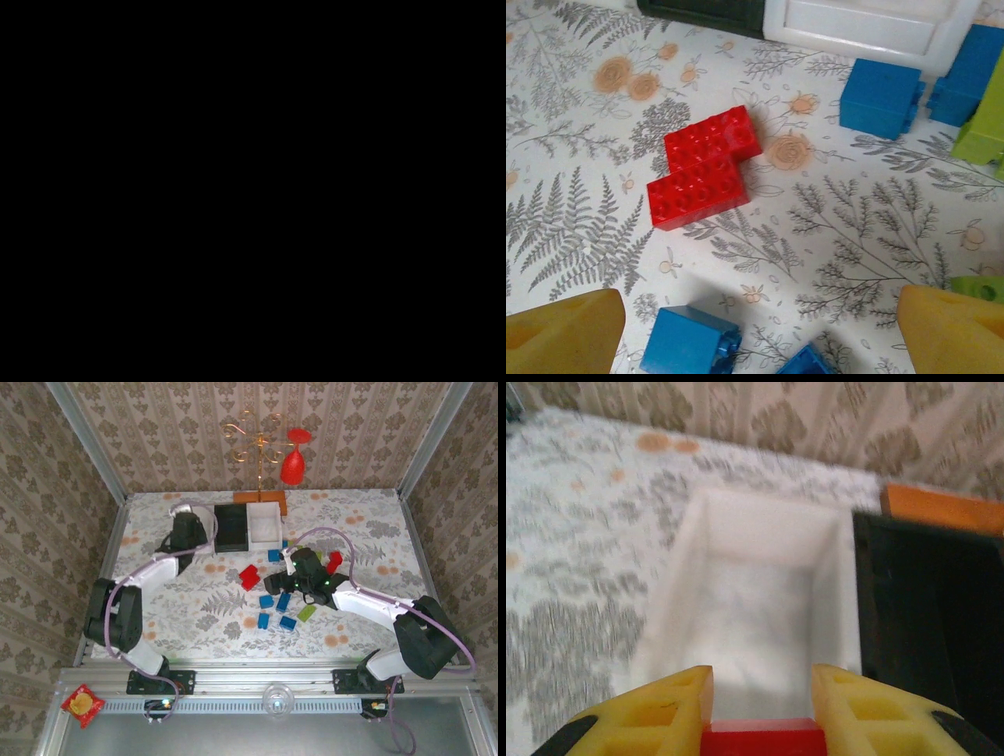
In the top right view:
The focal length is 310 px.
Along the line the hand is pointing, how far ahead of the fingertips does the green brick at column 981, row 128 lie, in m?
around 0.083 m
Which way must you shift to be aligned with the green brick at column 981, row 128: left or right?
right
